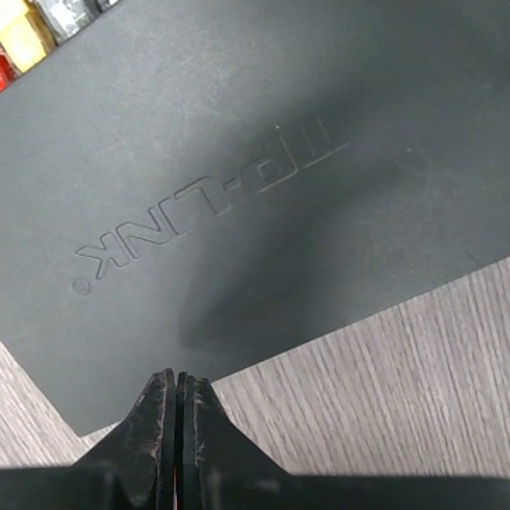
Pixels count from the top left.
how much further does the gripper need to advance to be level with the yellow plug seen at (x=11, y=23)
64 mm more.
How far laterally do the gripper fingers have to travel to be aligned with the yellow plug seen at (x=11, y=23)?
About 43 mm to the left.
